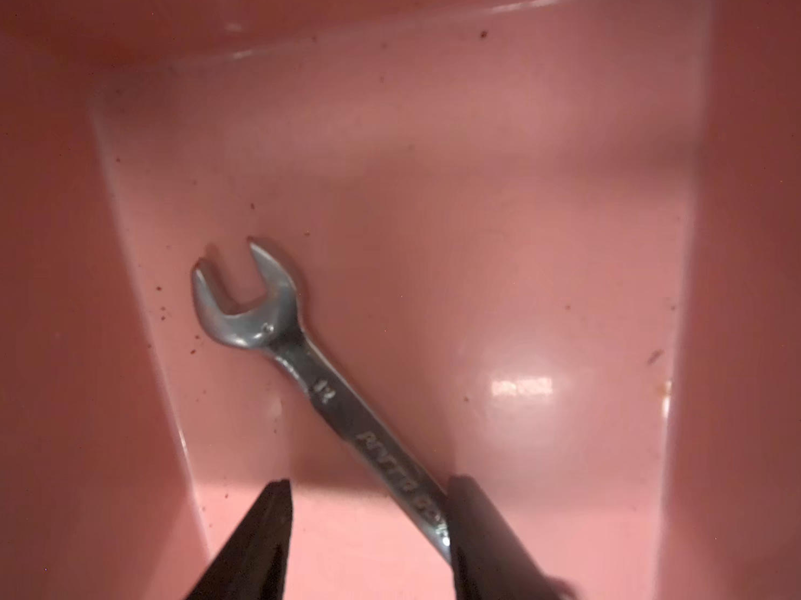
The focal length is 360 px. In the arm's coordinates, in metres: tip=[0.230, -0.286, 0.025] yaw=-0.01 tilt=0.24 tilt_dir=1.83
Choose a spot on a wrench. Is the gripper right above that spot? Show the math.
Wrench: at (266, 328)
Where the gripper would land: (376, 466)
Gap right in the image ~ -0.027 m
Gap up in the image ~ 0.039 m
Image right, in the arm's axes = (cos(yaw), sin(yaw)) = (cos(-0.01), sin(-0.01)) = (1.000, -0.010)
Image up, in the arm's axes = (-sin(yaw), cos(yaw)) = (0.010, 1.000)
Move = gap right * image right + gap up * image up = -0.027 * (1.000, -0.010) + 0.039 * (0.010, 1.000) = (-0.027, 0.039) m
Target = tip + move = (0.230, -0.286) + (-0.027, 0.039) = (0.203, -0.247) m
Distance to move = sqrt((-0.027)**2 + 0.039**2) = 0.047 m
Lined up (within 0.02 m)? 0.047 >= 0.02, so no
